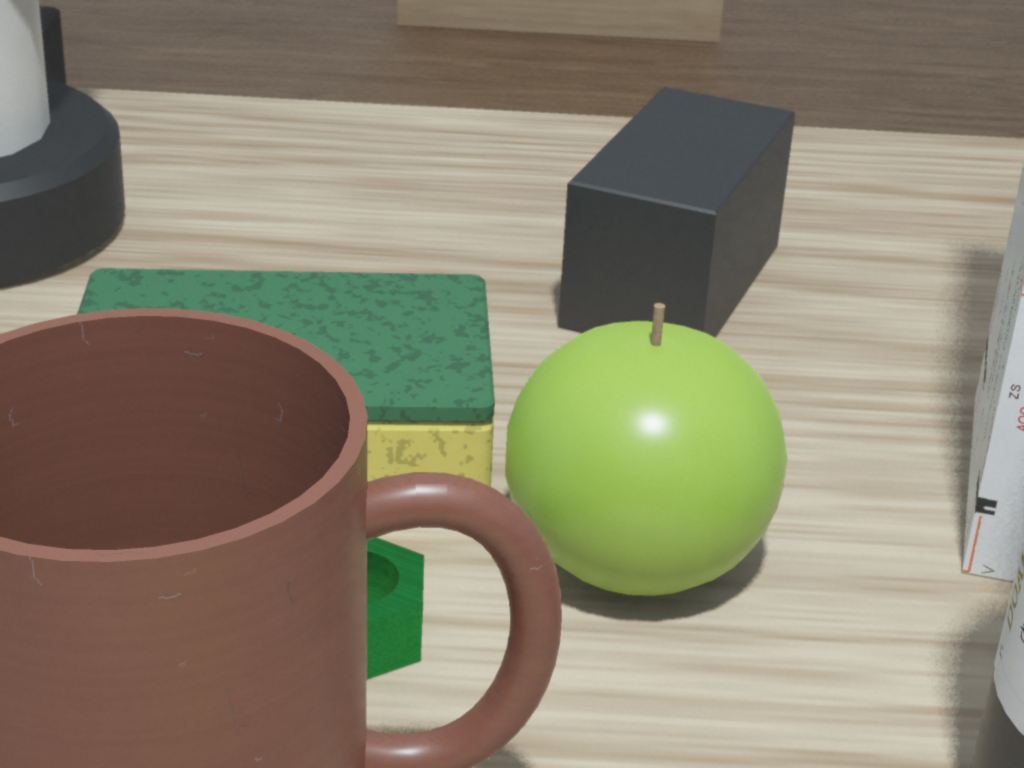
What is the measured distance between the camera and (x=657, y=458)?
0.40 meters

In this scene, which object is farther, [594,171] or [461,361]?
[594,171]

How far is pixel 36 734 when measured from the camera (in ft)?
0.94

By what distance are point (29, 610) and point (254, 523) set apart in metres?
0.04

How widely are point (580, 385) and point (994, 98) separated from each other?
91.92 inches

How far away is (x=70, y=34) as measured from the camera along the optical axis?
8.726 ft

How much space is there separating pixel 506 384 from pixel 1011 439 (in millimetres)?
154

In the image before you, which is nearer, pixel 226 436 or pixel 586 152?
pixel 226 436

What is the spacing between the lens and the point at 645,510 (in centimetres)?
40.1

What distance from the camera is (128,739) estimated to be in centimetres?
28.7

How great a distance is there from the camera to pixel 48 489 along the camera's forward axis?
13.60 inches

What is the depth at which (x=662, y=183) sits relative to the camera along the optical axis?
0.53 meters

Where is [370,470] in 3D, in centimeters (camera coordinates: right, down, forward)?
(-3.6, 2.2, 45.5)

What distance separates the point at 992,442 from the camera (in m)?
0.43

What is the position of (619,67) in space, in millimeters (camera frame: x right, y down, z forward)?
(160, -470, 2642)

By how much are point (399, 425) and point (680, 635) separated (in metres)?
0.09

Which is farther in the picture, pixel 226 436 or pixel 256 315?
pixel 256 315
